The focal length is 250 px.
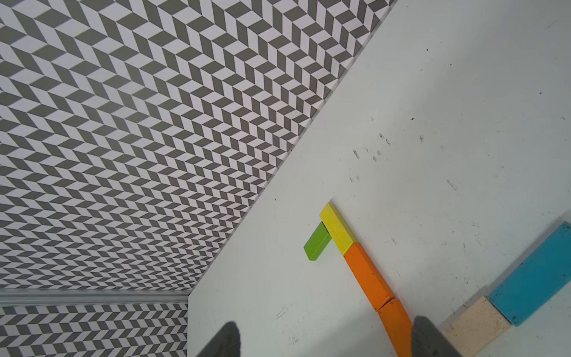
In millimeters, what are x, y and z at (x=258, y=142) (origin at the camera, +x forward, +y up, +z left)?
(537, 68, 53)

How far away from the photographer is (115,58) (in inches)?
15.05

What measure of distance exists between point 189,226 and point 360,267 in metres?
0.466

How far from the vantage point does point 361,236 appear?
0.348 meters

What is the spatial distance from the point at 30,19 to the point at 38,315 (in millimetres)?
638

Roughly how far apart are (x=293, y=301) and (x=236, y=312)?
20.7 centimetres

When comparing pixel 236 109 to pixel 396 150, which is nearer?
pixel 396 150

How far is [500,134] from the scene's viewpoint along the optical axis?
248 millimetres

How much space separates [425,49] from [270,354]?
511 millimetres

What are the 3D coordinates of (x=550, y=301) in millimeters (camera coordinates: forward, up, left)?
(190, -94, -217)

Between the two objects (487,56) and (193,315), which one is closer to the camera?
(487,56)

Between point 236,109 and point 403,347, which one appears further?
point 236,109

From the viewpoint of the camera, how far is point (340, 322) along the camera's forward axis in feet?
1.108

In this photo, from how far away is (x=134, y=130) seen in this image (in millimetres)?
455

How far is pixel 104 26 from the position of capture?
35.7 cm

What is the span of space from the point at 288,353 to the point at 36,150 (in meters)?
0.505

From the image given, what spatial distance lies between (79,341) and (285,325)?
595mm

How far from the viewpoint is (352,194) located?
38.0cm

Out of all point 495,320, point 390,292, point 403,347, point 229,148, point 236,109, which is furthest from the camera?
point 229,148

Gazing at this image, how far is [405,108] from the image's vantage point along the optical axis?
0.344m

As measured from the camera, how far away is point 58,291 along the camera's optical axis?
26.48 inches

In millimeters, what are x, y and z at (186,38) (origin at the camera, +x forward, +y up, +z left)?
(388, 190, 142)

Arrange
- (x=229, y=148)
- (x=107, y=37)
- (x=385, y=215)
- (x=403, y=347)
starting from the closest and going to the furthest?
(x=403, y=347)
(x=385, y=215)
(x=107, y=37)
(x=229, y=148)
